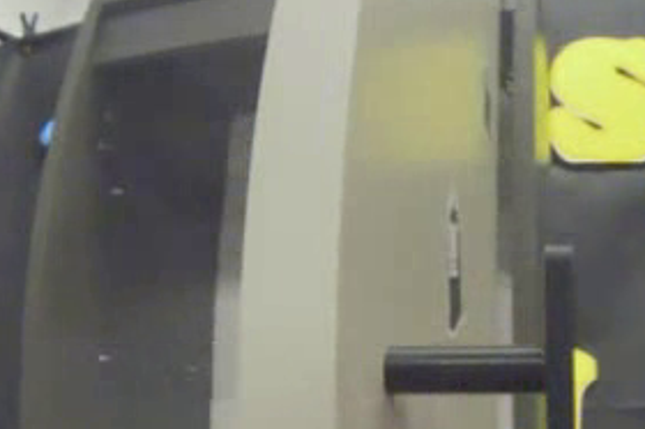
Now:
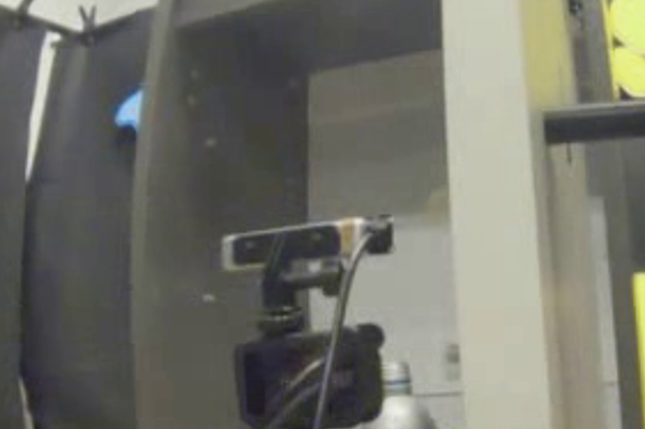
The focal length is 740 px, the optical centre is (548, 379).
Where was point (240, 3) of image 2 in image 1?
[160, 44]
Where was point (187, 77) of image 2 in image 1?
[100, 119]
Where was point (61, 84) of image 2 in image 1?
out of view
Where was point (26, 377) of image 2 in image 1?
out of view
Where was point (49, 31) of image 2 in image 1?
out of view
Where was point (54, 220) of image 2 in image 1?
out of view
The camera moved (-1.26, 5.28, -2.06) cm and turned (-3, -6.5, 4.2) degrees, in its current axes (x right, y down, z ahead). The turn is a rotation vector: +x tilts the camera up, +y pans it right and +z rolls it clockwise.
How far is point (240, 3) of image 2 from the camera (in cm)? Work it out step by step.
Same point in image 1: (160, 44)
Lens distortion: too large to triangulate
Depth by eye ≈ 49.5 cm
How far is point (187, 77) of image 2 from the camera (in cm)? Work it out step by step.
Same point in image 1: (100, 119)
Lens distortion: too large to triangulate
Depth by eye ≈ 51.9 cm
